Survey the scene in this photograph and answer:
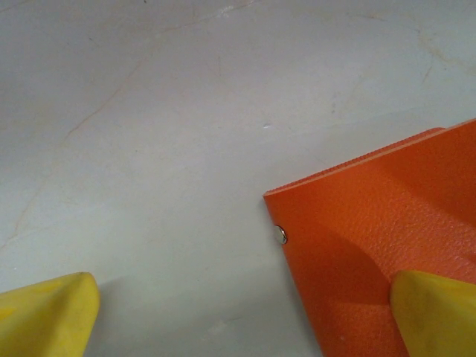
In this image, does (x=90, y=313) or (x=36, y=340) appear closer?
(x=36, y=340)

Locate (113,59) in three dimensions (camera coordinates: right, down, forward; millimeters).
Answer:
(-44, -41, 102)

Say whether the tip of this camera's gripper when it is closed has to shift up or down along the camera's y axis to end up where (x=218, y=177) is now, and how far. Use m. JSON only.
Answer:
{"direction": "up", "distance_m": 0.035}

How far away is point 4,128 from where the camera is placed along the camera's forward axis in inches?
4.04

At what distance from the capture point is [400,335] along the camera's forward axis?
9.3 centimetres

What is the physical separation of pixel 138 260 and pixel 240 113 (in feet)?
0.209

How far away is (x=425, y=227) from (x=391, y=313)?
0.098ft

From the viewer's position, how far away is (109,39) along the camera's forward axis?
101mm

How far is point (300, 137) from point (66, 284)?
85 mm

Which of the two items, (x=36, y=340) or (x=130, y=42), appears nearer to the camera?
(x=36, y=340)

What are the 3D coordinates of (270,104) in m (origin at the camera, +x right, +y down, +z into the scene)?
(0.011, -0.026, 0.102)

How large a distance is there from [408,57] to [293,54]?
0.133ft

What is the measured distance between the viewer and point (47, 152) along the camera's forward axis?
0.338ft

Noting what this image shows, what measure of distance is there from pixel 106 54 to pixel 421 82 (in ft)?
0.366

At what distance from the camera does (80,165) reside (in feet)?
0.339

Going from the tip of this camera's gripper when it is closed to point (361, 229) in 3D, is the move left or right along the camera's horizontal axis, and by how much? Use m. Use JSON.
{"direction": "right", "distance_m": 0.037}

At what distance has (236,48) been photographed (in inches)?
4.00

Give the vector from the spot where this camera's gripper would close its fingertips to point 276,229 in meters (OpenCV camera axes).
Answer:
(0.011, -0.018, 0.005)

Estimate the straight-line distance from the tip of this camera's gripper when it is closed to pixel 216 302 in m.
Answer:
0.018

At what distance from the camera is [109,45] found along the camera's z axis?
0.102m

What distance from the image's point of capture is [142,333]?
106 mm

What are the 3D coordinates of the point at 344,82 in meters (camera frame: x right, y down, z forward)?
(0.037, -0.034, 0.102)

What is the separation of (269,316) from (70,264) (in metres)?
0.074

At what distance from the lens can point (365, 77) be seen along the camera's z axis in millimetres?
102
